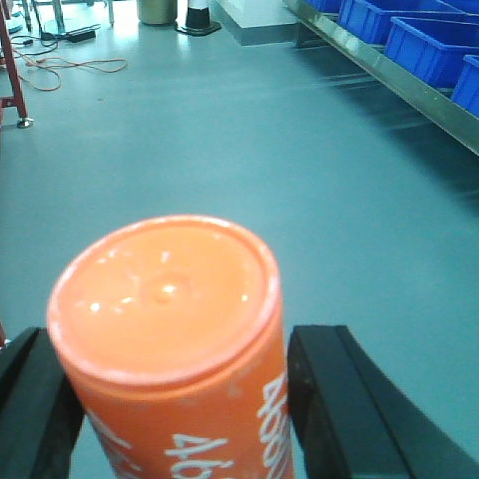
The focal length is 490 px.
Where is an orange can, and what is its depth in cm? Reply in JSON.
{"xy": [172, 330], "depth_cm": 9.3}
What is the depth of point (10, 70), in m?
2.169
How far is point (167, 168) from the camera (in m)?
2.045
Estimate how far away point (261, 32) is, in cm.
293.7
